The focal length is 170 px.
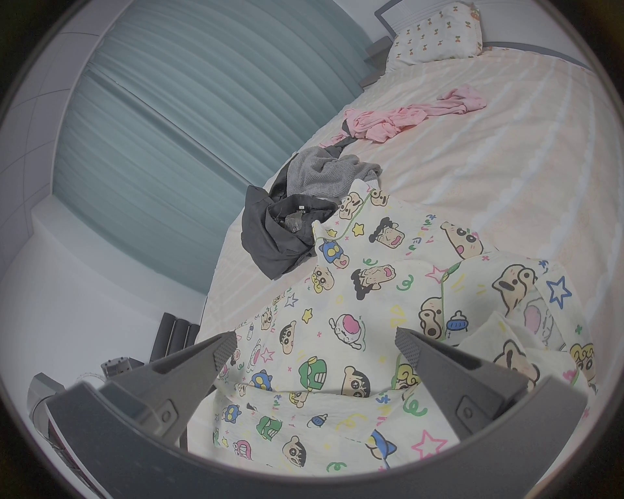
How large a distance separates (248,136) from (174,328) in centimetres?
214.6

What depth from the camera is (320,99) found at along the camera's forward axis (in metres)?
1.08

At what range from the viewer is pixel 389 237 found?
0.715 feet

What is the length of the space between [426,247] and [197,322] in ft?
7.94

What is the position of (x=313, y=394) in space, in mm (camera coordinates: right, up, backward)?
(3, -177, -167)

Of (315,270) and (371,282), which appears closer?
(371,282)

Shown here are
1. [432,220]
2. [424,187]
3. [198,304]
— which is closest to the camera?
[432,220]

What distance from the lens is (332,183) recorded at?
1.048ft

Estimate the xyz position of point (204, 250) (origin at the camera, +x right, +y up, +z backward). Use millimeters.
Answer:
(-1217, -5, -1715)

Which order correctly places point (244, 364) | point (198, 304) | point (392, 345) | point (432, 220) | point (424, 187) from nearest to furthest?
point (392, 345)
point (432, 220)
point (424, 187)
point (244, 364)
point (198, 304)

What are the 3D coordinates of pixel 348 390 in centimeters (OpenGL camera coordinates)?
(4.1, -15.6, -15.2)

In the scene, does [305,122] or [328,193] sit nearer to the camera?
[328,193]

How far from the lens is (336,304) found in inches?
9.08

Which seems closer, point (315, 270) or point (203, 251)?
point (315, 270)

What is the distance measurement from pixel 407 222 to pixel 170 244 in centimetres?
217.8

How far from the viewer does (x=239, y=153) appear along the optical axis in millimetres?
1212

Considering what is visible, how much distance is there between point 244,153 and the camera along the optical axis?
122.3 cm

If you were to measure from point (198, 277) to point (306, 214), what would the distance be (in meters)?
2.19

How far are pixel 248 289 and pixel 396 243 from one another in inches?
15.71

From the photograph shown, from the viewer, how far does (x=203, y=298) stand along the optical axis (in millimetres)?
2092

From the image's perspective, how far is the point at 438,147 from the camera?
223 millimetres

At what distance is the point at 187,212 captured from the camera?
1.42 meters
